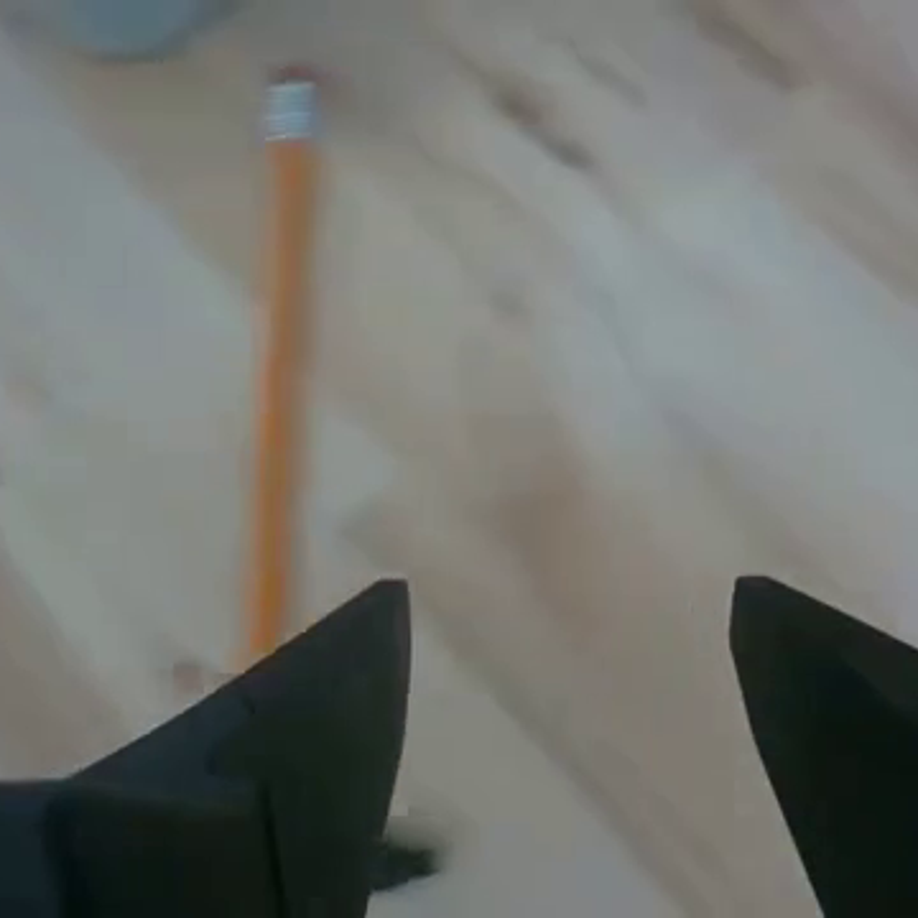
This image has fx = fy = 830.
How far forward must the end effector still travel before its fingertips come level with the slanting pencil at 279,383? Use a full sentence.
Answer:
Along the gripper's pointing direction, the slanting pencil at 279,383 lies ahead of the fingertips by 96 mm.
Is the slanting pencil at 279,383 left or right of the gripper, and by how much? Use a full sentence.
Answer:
Taken left-right from the claw, the slanting pencil at 279,383 is located 62 mm to the left.
